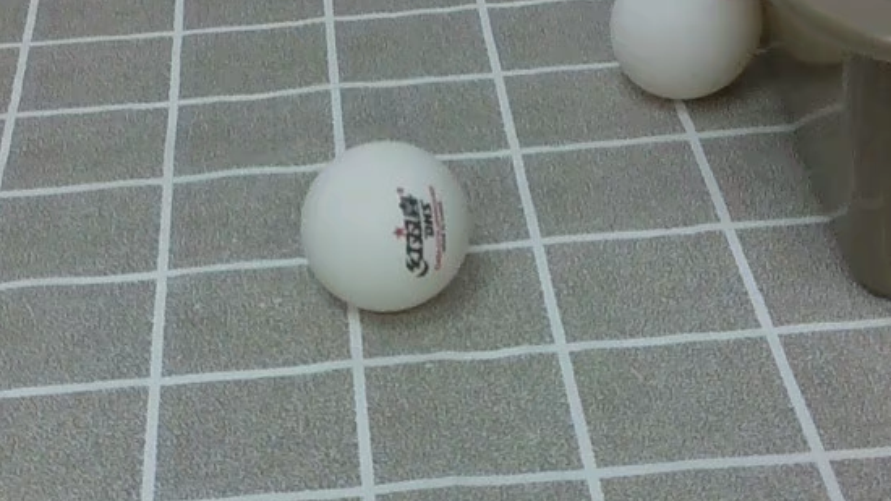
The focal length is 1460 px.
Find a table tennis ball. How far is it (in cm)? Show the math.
Pixel: (387, 211)
Opposite edges: (385, 141), (385, 310)
Apparent size = 310 - 141 = 169 px
True size: about 4.0 cm
Distance = focal length * true size / apparent size = 1460 * 4.0 / 169 = 34.6 cm
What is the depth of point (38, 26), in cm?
46.3
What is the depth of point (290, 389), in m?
0.335
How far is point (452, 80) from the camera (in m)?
0.426
